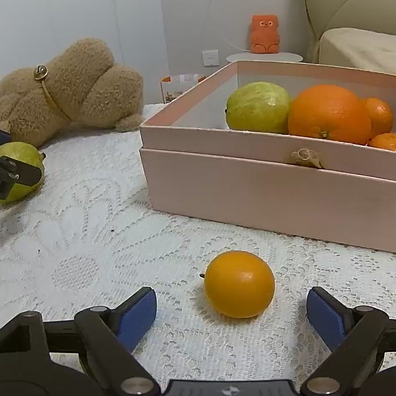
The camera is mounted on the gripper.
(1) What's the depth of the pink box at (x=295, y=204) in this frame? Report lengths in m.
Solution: It's roughly 0.19 m from the lens.
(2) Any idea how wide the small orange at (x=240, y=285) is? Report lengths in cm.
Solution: About 3 cm.
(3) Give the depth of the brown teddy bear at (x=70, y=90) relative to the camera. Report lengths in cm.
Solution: I'd estimate 31 cm.
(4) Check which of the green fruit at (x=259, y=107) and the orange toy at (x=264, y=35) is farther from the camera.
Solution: The orange toy, it's more distant.
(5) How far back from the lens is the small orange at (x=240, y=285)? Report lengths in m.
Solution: Roughly 0.14 m.
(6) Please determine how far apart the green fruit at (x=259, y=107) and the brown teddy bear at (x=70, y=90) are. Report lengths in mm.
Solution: roughly 219 mm
